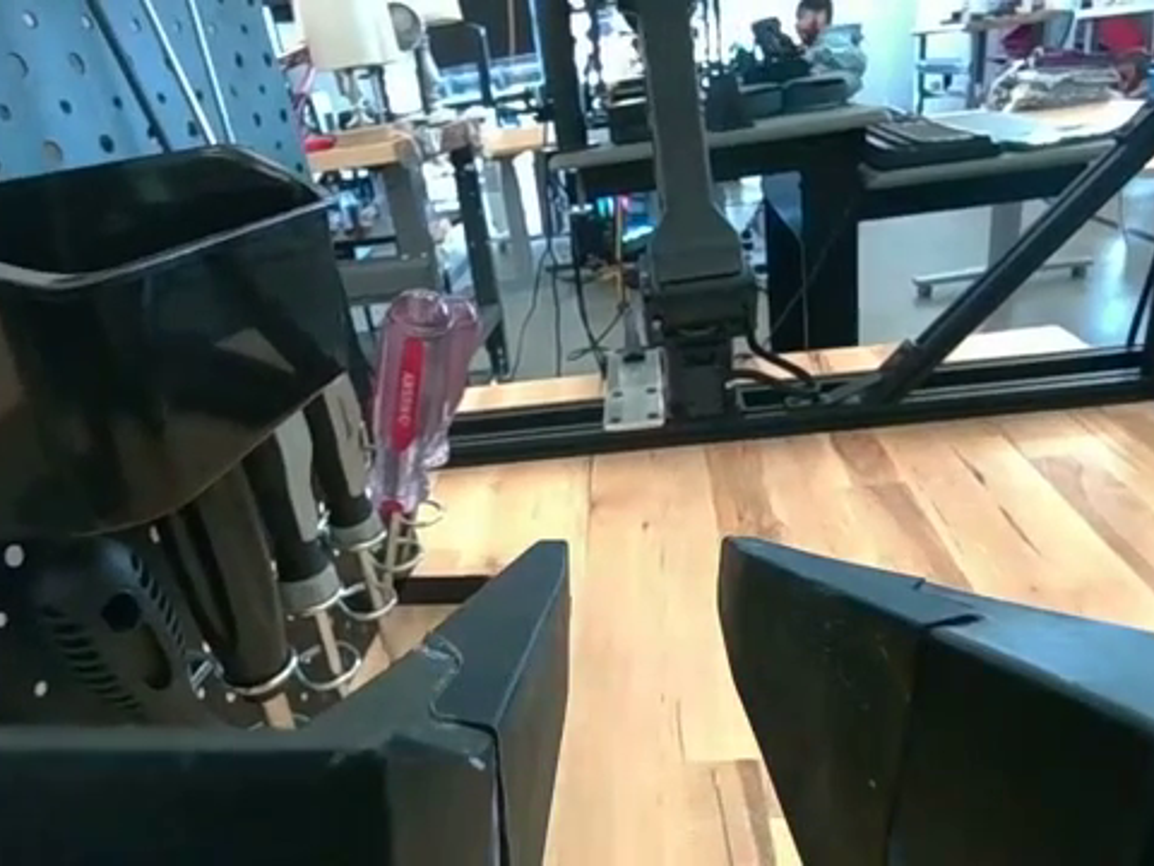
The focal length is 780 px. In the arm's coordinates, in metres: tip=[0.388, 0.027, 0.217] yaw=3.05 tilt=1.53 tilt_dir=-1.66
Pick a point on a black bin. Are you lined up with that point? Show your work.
Black bin: at (102, 316)
Where the gripper would land if it went straight down: below the picture
Offset right in the picture ≈ -0.073 m
Offset up in the picture ≈ 0.013 m
Picture right, in the arm's axes = (cos(yaw), sin(yaw)) = (cos(3.05), sin(3.05)) = (-0.996, 0.091)
Picture up, in the arm's axes = (-sin(yaw), cos(yaw)) = (-0.091, -0.996)
Move = offset right × picture right + offset up × picture up = -0.073 × (-0.996, 0.091) + 0.013 × (-0.091, -0.996) = (0.072, -0.020) m
Goal = tip + move = (0.388, 0.027) + (0.072, -0.020) = (0.460, 0.007) m
Distance to move = √(0.072² + (-0.020)²) = 0.075 m
Lined up (within 0.02 m)? 0.075 ≥ 0.02, so no
